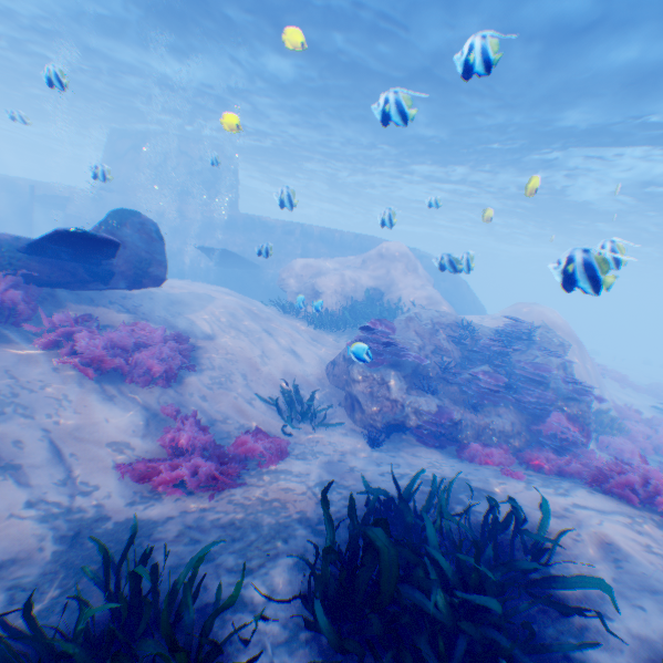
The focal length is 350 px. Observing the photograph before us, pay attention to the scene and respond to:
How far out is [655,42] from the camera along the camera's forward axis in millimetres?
11506

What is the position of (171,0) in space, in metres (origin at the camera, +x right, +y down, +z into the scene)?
(-6.20, -12.74, 13.74)

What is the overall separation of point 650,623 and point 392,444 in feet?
17.7

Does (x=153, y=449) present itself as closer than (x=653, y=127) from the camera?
Yes

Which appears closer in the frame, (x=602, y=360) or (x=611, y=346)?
(x=602, y=360)

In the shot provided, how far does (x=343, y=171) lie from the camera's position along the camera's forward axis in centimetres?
3229

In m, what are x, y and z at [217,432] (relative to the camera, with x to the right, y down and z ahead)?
(-2.47, 2.18, 7.57)

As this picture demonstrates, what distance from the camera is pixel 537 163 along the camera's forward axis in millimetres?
22481

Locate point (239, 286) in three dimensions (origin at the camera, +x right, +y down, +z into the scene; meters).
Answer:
(-6.12, -3.00, 23.45)

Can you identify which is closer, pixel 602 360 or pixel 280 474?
pixel 280 474

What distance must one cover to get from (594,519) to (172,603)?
19.0 ft

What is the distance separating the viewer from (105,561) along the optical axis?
9.73 ft

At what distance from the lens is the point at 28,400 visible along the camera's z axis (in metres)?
5.64

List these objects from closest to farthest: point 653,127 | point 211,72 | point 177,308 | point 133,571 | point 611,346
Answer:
point 133,571 < point 177,308 < point 653,127 < point 211,72 < point 611,346

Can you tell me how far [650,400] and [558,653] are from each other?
80.1 feet

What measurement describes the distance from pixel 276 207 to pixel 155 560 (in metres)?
64.7

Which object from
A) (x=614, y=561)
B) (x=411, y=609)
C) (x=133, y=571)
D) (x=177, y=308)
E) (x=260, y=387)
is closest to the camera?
(x=133, y=571)

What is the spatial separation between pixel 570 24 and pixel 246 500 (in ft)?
53.2

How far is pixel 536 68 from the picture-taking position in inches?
540

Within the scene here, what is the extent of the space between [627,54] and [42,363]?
19.0m

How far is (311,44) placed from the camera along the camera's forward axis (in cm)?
1485

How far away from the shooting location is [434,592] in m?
3.35

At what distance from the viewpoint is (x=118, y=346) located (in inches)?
288
